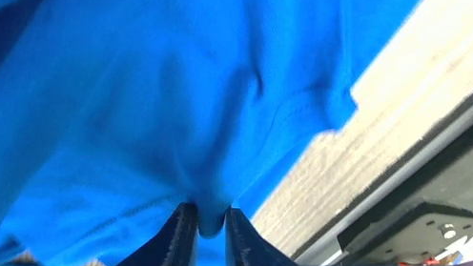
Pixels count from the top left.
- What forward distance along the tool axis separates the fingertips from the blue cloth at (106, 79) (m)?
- 0.012 m.
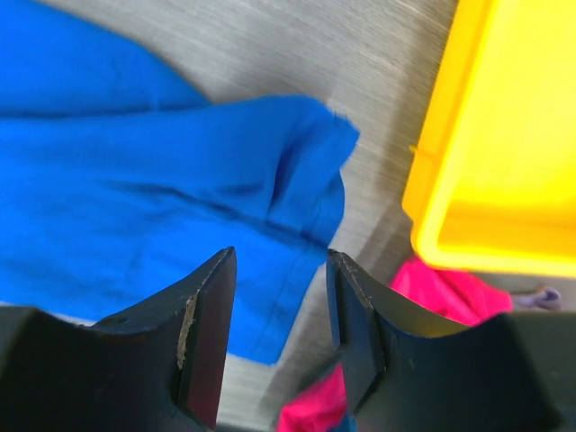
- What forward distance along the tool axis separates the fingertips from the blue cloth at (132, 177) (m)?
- 0.064 m.
